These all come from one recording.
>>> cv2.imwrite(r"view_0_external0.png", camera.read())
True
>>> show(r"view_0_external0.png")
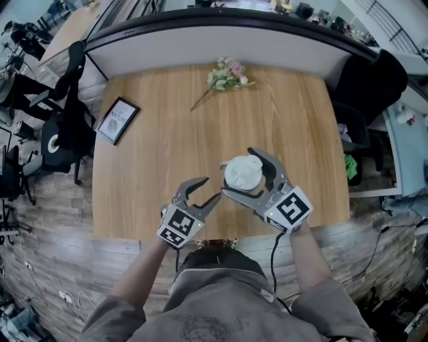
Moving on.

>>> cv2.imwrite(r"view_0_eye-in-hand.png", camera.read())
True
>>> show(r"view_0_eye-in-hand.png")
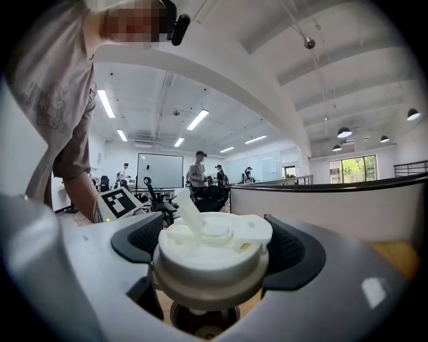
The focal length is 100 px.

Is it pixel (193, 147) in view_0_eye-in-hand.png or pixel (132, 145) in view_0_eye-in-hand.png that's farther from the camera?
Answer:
pixel (193, 147) in view_0_eye-in-hand.png
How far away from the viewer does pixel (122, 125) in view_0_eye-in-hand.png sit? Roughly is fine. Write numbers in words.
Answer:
three hundred sixty-four centimetres
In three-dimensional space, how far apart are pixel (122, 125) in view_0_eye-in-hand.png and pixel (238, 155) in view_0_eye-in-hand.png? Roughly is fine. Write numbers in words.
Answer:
six hundred seventy-three centimetres
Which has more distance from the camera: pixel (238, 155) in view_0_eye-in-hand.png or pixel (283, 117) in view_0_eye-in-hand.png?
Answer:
pixel (238, 155) in view_0_eye-in-hand.png
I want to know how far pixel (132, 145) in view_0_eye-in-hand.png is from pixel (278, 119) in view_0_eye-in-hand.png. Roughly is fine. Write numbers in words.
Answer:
six hundred fifty-three centimetres
